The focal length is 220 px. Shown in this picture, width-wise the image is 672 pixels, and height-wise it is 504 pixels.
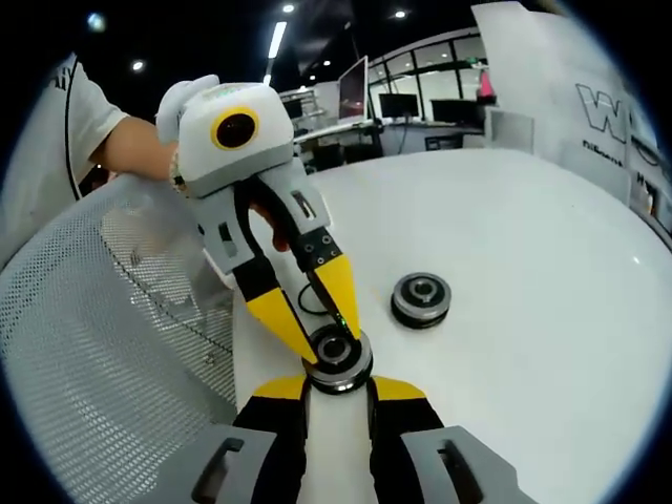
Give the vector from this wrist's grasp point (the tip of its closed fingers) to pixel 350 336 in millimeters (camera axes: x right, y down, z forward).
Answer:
(3, -22, 1)

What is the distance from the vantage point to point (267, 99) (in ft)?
0.31

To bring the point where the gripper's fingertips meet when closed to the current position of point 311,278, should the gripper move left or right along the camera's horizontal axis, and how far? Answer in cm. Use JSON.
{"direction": "left", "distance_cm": 2.0}

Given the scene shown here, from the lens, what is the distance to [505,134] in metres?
1.08

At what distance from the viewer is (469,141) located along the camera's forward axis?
5.321 feet

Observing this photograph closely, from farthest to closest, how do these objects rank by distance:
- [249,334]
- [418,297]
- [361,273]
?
[361,273] > [249,334] > [418,297]

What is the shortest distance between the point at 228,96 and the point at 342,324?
0.15m

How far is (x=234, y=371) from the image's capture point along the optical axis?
140mm

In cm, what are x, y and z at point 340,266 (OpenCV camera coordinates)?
(0.1, -0.1, 12.7)

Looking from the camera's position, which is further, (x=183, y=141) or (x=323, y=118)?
(x=323, y=118)

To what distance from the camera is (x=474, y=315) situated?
142mm

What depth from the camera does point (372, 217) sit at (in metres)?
0.29

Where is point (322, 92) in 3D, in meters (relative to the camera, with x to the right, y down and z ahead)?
(-0.348, -3.932, 3.823)

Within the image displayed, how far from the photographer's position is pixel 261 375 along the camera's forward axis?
0.446 ft

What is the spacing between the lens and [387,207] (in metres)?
0.31

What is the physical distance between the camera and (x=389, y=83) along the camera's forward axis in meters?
3.15

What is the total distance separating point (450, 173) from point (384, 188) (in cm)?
17.3

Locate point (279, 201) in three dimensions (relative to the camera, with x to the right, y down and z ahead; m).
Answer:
(-0.038, -0.044, 0.137)

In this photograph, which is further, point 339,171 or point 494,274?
point 339,171

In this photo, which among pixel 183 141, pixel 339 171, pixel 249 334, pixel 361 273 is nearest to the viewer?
pixel 183 141

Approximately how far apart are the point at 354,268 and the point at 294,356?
10.1 centimetres

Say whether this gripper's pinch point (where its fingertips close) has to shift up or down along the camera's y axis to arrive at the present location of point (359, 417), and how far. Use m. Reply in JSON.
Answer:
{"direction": "down", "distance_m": 0.022}

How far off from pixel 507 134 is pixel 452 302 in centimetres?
181.1

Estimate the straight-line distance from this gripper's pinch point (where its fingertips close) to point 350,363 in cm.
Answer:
1.4

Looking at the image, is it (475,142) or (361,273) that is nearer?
(361,273)

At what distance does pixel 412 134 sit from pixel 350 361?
2.24 m

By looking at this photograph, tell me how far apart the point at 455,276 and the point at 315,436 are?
16.5 centimetres
